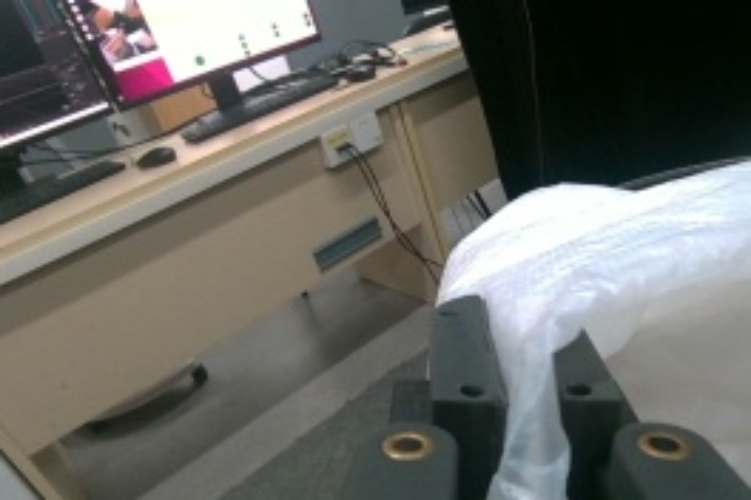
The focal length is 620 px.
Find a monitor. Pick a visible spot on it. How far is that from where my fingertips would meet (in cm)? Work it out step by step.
Where the fingertips would meet: at (487, 353), depth ≈ 11.4 cm
Monitor: at (177, 26), depth ≈ 157.3 cm
Ahead = object depth - fingertip depth = 157.3 - 11.4 = 145.9 cm
Right of the fingertips ≈ -66.9 cm
Down from the fingertips ≈ -74.1 cm
Straight-line distance = √(ahead² + right² + down²) = √(145.9² + (-66.9)² + (-74.1)²) = 176.8 cm
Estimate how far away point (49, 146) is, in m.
1.764
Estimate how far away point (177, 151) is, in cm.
149.1
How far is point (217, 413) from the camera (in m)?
1.823
